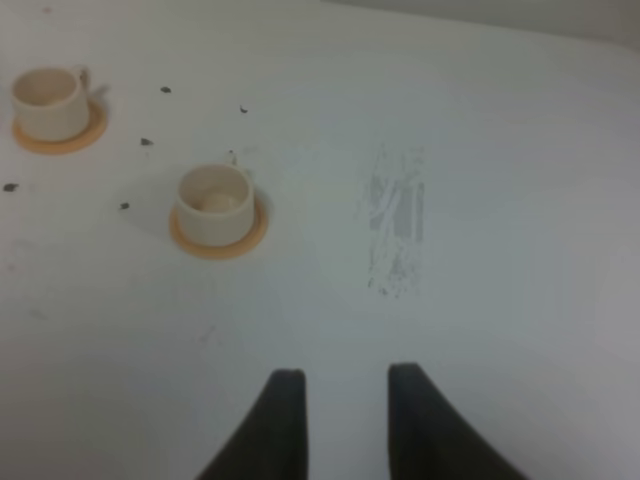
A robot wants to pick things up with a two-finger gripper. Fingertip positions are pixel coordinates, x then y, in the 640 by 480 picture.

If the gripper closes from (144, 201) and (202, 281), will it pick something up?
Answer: No

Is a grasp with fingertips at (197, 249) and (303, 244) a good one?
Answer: No

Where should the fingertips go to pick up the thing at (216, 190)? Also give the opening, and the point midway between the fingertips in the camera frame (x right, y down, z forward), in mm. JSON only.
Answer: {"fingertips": [[163, 219], [267, 213]], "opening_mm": 77, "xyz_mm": [-80, -19, 460]}

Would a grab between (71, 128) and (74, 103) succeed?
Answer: No

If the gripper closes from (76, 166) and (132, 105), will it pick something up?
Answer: No

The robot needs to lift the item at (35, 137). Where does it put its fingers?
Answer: [[4, 122], [102, 103]]

